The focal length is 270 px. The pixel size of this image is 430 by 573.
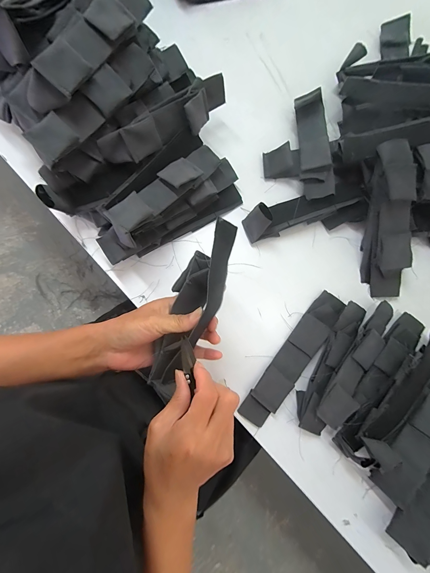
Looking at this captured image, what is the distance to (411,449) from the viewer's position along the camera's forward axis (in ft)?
1.218

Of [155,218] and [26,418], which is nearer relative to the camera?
[26,418]

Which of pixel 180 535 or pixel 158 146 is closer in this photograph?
pixel 180 535

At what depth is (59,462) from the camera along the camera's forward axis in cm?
17.5

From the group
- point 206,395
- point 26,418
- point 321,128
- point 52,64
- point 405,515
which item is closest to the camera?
point 26,418

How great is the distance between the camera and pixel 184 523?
23.8 cm

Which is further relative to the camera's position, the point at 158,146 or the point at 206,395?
the point at 158,146

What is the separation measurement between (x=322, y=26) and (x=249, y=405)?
2.357 feet

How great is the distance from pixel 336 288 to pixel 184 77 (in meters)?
0.413

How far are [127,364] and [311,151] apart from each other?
1.385 ft

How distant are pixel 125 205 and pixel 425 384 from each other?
1.652 ft

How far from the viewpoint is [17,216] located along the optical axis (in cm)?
134.6

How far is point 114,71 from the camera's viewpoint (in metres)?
0.366

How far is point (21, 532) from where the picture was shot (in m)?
0.131

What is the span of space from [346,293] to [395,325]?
0.087 meters

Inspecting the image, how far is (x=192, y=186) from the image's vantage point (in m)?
0.396

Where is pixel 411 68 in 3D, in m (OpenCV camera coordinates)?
(0.314, -0.349, 0.430)

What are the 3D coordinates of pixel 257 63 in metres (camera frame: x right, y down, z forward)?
(0.082, -0.435, 0.524)

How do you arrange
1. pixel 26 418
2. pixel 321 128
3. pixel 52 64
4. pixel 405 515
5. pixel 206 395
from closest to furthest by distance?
pixel 26 418 → pixel 206 395 → pixel 52 64 → pixel 405 515 → pixel 321 128

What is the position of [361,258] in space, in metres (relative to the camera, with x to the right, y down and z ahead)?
(0.244, -0.046, 0.448)

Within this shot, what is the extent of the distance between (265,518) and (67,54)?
4.819 ft

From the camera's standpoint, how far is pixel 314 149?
436 mm

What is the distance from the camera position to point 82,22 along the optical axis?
341 millimetres
